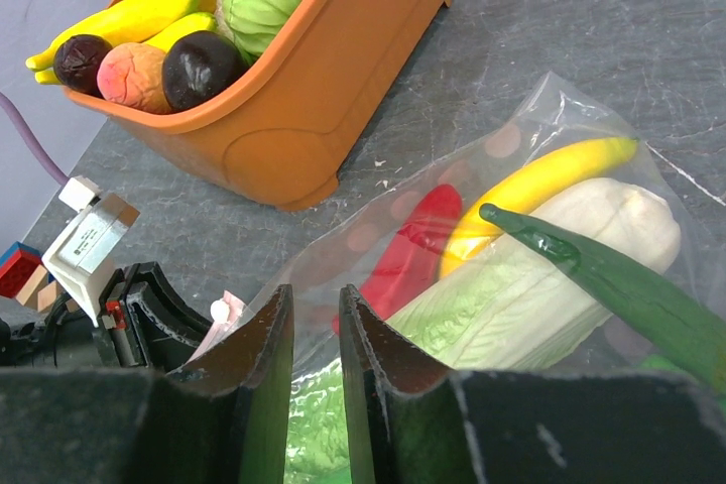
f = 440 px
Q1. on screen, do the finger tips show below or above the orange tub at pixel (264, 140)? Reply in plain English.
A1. The finger tips appear below the orange tub at pixel (264, 140) in the frame.

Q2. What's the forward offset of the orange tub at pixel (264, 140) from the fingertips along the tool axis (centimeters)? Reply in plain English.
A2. That'd be 18.8 centimetres.

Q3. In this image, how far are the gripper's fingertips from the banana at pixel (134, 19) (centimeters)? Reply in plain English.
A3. 35.0 centimetres.

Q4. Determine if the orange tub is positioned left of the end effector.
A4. yes

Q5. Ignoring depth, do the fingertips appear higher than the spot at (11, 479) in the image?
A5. Yes.

